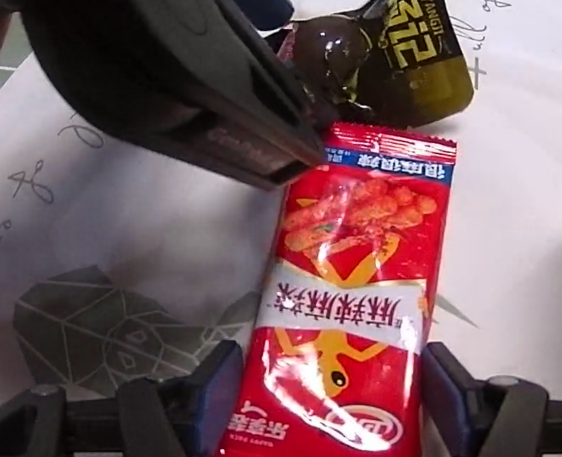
Checking: how far is the point at (533, 69) from my camera right now?
[a] 12 cm [b] 23 cm
b
For this image, determine the depth of the point at (175, 173).
[a] 14 cm [b] 21 cm
b
Based on this photo, what's the distance between the point at (135, 59) and the point at (175, 173)?
[a] 55 cm [b] 14 cm [c] 27 cm [d] 110 cm
b
Given 35 cm, is the point at (348, 129) nearer the camera than that?
[a] Yes [b] No
a
Guess how far the point at (163, 6) is from the lens.
[a] 17 cm [b] 8 cm
b
